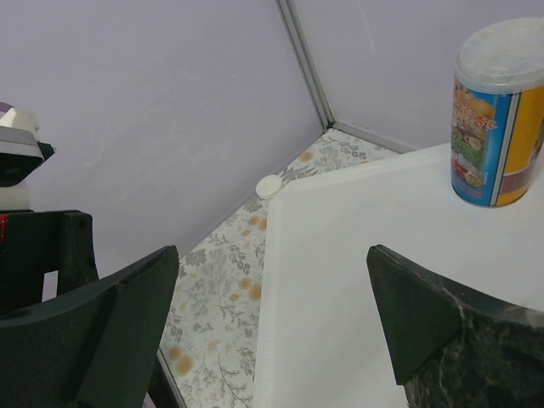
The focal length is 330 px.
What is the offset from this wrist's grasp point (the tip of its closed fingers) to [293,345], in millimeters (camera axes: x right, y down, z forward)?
(17, 99, 134)

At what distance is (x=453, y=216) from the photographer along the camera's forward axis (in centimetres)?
31.3

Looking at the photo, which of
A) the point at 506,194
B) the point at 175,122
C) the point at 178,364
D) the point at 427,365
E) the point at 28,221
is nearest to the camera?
the point at 427,365

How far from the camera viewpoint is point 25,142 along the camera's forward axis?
0.744 ft

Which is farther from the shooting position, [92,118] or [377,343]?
[92,118]

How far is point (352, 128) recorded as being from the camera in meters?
0.93

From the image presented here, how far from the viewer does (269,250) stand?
1.175 ft

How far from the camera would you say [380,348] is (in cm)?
25.9

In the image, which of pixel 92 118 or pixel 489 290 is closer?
pixel 489 290

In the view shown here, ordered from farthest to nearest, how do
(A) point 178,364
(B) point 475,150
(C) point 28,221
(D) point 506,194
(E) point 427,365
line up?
(A) point 178,364 → (D) point 506,194 → (B) point 475,150 → (C) point 28,221 → (E) point 427,365

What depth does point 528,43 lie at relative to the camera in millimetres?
210

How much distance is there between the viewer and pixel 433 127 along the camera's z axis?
0.70m

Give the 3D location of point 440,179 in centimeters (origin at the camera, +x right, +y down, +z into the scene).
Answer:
(17.2, -2.9, 34.3)

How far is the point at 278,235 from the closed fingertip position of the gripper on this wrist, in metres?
0.22

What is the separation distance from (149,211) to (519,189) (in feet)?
2.44

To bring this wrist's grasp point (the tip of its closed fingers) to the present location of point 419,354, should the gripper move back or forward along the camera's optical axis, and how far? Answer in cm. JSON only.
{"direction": "back", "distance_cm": 5.4}

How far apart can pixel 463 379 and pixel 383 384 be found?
0.20 m

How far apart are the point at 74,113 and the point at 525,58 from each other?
2.285 ft

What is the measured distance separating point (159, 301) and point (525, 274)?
27.6 centimetres

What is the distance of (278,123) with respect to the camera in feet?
3.03

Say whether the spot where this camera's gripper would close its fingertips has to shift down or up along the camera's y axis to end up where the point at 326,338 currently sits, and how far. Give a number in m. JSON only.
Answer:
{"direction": "down", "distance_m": 0.091}

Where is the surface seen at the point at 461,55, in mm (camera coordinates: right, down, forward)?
(130, -106, 229)

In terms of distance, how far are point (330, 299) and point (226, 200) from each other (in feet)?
2.20

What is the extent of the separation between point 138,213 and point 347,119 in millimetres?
611

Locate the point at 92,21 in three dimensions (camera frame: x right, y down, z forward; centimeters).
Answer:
(-32.7, -33.3, 58.8)

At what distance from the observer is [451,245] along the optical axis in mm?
296

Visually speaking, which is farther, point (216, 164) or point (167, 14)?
point (216, 164)
